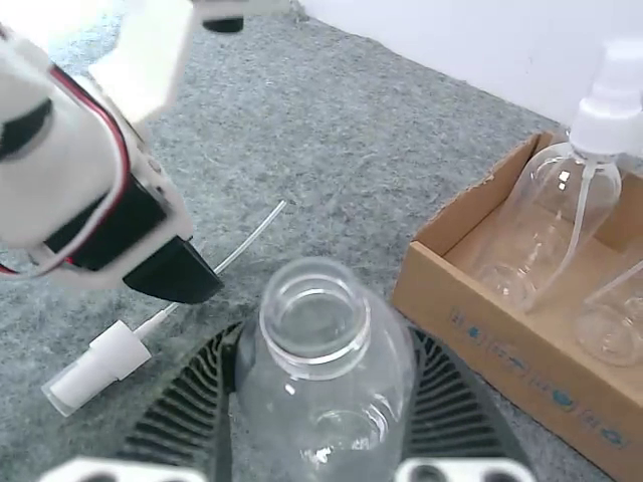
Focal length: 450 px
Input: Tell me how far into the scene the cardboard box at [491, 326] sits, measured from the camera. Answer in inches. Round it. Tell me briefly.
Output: I'd say 8 inches.
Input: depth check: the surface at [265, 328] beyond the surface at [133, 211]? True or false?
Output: false
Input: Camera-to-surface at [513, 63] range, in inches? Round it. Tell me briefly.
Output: Looks like 17 inches.
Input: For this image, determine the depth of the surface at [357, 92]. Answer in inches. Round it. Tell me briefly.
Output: Approximately 17 inches.
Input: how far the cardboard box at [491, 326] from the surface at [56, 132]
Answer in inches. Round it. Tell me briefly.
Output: Best guess: 7 inches.
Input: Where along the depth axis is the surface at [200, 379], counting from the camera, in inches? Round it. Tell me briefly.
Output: The surface at [200, 379] sits about 4 inches away.
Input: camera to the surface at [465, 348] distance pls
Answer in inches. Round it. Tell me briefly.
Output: It's roughly 9 inches from the lens.
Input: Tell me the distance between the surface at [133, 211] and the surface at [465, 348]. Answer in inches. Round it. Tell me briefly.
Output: The distance is about 7 inches.
